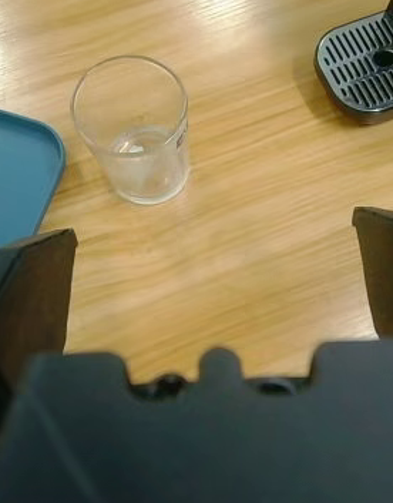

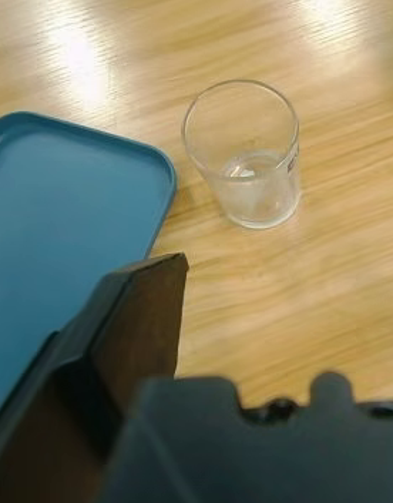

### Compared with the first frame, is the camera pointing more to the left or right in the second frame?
left

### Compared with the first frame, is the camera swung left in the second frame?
yes

